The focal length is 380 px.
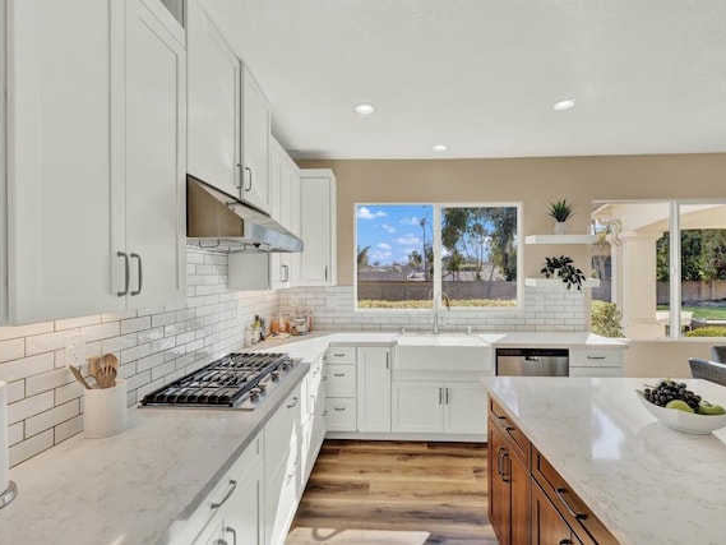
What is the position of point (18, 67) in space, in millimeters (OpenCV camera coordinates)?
(-724, -432, 811)

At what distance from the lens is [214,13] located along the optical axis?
1.73 meters

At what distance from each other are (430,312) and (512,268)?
966 mm

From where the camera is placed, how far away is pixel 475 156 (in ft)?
12.4

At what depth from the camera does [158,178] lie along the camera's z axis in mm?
1313

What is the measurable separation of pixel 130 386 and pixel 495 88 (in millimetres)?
2585

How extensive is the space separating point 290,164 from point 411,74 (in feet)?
4.39

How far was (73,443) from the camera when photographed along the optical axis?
1.30 m

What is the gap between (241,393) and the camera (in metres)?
1.69

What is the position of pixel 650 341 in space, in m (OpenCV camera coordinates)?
(2.90, 0.69, 3.75)

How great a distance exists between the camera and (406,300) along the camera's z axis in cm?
398

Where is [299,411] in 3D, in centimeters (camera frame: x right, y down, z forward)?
(-38, 83, 228)

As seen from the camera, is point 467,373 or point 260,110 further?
point 467,373

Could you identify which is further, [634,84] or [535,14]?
[634,84]

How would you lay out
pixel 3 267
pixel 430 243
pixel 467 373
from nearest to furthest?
pixel 3 267, pixel 467 373, pixel 430 243

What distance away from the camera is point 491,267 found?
3.94m

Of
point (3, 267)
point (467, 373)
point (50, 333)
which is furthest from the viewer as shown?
point (467, 373)

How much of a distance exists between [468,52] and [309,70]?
35.5 inches

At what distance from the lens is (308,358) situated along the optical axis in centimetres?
264

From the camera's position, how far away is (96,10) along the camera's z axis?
105 cm

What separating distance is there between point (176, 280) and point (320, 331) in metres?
2.53

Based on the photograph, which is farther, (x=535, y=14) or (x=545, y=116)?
(x=545, y=116)

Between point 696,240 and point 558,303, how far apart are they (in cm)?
152
